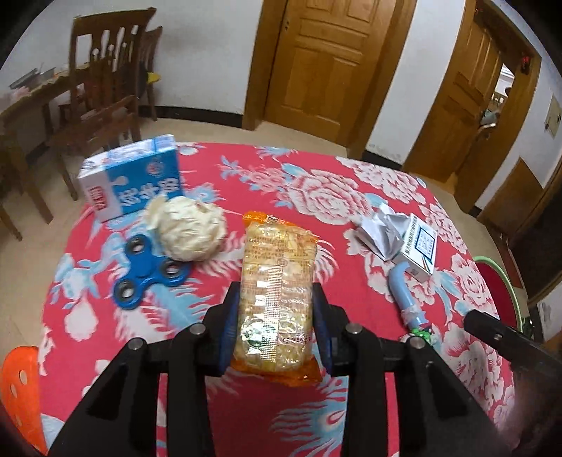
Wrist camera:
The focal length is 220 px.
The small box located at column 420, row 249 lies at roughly 8.3 inches from the camera.
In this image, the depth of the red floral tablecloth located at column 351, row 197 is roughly 11.1 inches.
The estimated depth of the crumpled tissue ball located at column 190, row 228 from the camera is 5.5 inches.
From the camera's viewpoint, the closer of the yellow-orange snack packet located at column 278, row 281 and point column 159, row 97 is the yellow-orange snack packet located at column 278, row 281.
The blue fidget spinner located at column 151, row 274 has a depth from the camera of 6.0 inches.
